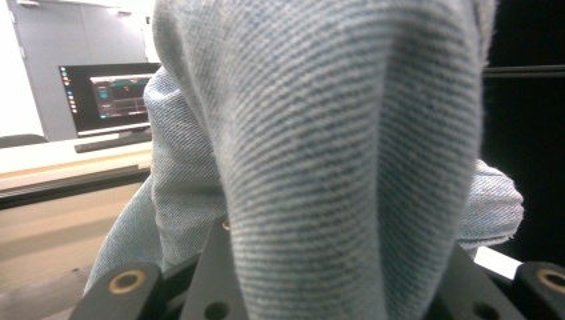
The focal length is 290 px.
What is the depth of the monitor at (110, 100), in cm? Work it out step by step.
True size ≈ 34.3 cm
Endpoints: (109, 64), (111, 132)
Size in pixels = √((111 − 109)² + (132 − 64)²) = 68 px
Distance = focal length × true size ÷ size in pixels = 290 × 34.3 ÷ 68 = 146.3 cm
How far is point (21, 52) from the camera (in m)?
3.271
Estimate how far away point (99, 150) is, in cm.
135.1
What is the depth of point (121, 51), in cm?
367.6
